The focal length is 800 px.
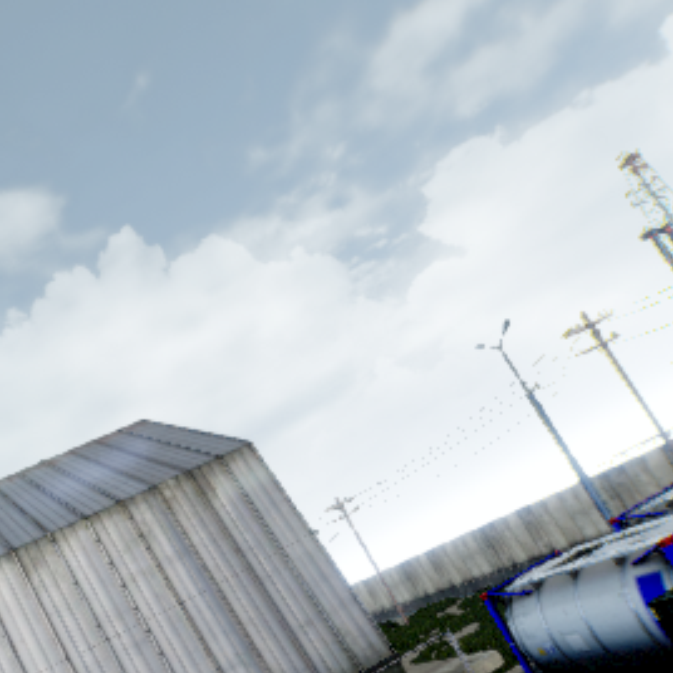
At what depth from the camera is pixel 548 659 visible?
21.3 m

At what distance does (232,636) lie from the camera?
26.1 meters

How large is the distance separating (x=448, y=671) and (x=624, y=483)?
16.3m

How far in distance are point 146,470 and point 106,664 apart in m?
8.90

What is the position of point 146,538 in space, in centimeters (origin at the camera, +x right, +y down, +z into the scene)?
(-690, 750, 2764)

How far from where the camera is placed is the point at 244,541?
93.8 feet

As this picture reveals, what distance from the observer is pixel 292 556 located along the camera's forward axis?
94.1 ft

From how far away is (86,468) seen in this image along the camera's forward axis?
114 ft

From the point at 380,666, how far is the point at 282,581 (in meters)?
4.44

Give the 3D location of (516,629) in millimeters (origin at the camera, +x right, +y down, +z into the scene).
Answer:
(4746, 8140, 21923)

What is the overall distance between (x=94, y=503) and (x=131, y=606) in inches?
190

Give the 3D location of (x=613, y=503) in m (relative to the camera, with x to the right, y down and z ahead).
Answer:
(13.15, 8.71, 41.45)

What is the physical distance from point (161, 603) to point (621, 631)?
14.7 metres

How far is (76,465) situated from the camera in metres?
35.9

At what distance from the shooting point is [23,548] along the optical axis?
1030 inches

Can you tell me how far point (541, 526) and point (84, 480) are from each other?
26009 millimetres

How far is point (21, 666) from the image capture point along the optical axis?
23.6 m

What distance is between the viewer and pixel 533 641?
70.3 ft
